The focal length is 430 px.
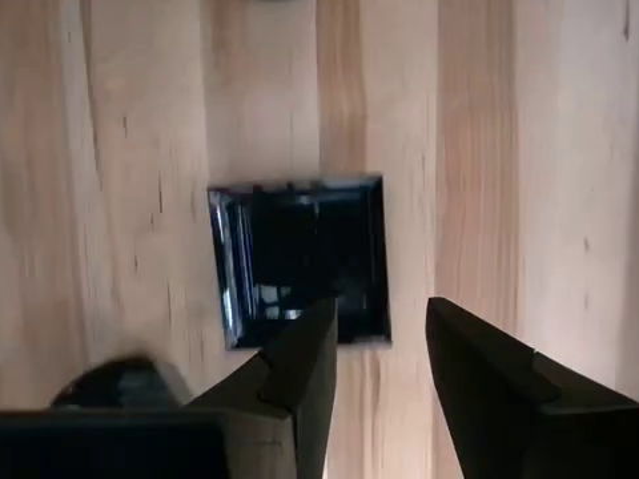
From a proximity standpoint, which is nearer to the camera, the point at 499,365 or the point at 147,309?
the point at 499,365

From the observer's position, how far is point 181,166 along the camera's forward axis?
17.5 cm

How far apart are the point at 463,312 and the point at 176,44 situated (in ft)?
0.478

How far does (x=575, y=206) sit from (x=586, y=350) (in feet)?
0.191

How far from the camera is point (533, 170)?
0.521ft

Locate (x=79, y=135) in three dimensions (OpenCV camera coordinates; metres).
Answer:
(-0.096, -0.042, 0.178)

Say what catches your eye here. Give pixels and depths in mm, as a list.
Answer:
- small square plate (301, 260): 172 mm

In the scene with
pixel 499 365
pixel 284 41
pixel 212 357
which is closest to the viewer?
pixel 499 365

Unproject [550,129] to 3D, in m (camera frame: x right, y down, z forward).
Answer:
(0.086, -0.041, 0.156)

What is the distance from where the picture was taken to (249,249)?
0.570 ft

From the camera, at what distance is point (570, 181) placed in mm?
158

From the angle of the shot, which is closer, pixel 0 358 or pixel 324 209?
pixel 324 209

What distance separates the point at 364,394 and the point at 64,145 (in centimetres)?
15.8

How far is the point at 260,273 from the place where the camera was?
175mm

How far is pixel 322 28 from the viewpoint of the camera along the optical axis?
0.161 metres

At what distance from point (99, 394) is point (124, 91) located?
0.122 meters

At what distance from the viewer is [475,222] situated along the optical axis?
164 millimetres

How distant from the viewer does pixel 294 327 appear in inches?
3.40
